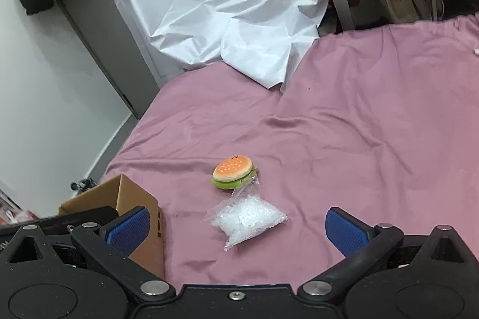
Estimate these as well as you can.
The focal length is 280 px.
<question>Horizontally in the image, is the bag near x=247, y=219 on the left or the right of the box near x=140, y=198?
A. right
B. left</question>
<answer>A.</answer>
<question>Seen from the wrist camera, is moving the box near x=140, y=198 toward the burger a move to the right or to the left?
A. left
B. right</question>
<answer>B.</answer>
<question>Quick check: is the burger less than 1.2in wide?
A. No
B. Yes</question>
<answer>A.</answer>
